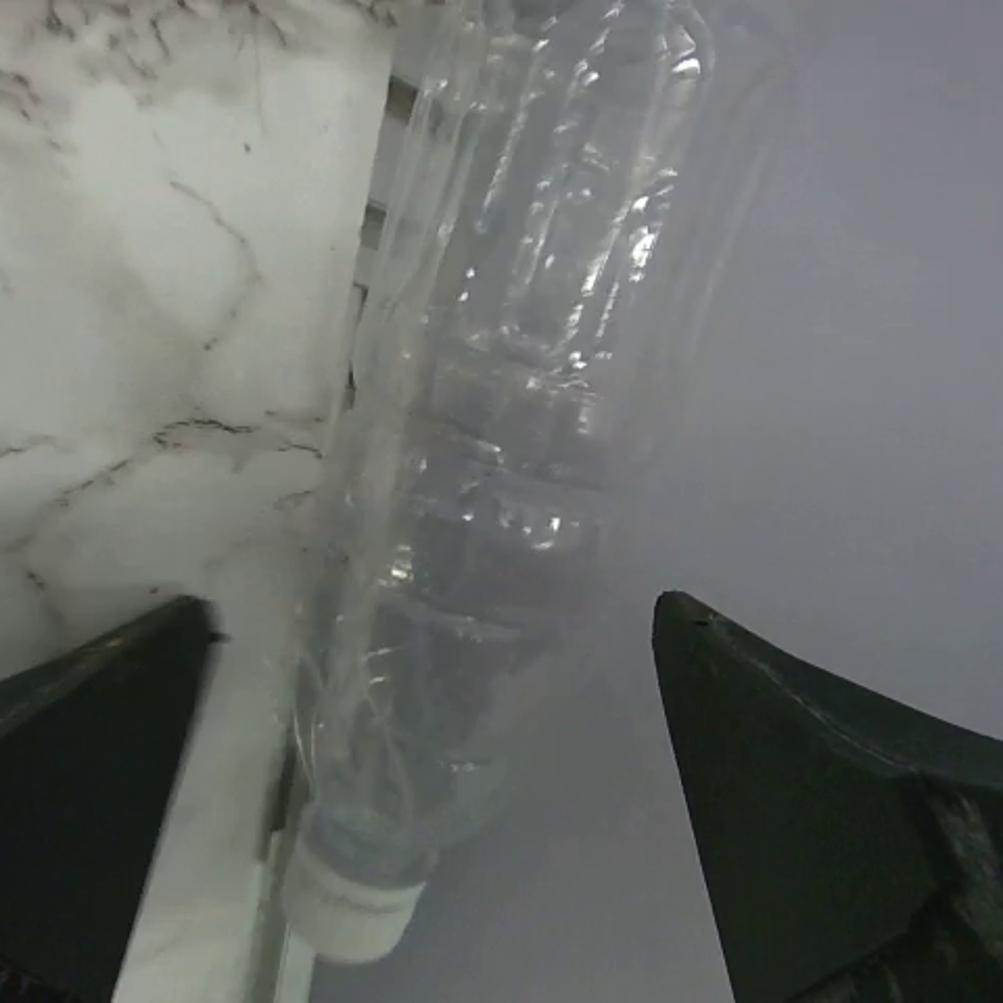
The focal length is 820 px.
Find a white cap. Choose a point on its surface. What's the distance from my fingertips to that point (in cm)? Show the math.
Where the fingertips would meet: at (417, 614), depth: about 14.9 cm
White cap: at (350, 920), depth: about 17.1 cm
Forward = object depth - fingertip depth = 17.1 - 14.9 = 2.2 cm
Right of the fingertips: about -1.5 cm
Down from the fingertips: about 6.7 cm
Distance = sqrt(forward^2 + right^2 + down^2) = sqrt(2.2^2 + (-1.5)^2 + 6.7^2) = 7.2 cm
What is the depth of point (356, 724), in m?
0.17
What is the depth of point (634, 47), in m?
0.16
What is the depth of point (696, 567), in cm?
16.0
